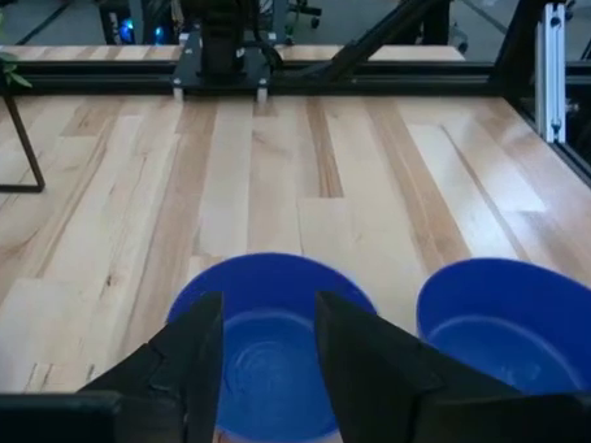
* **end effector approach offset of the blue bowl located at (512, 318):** 5.7 in
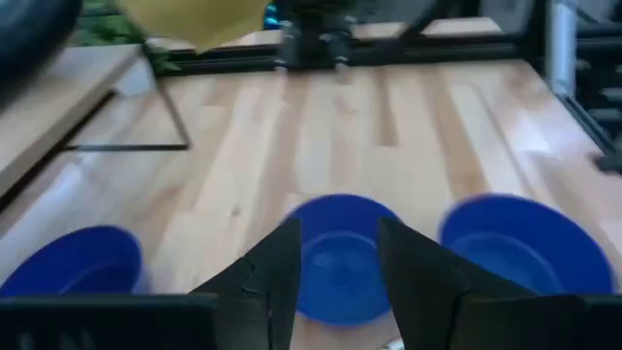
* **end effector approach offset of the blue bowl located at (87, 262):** 6.4 in
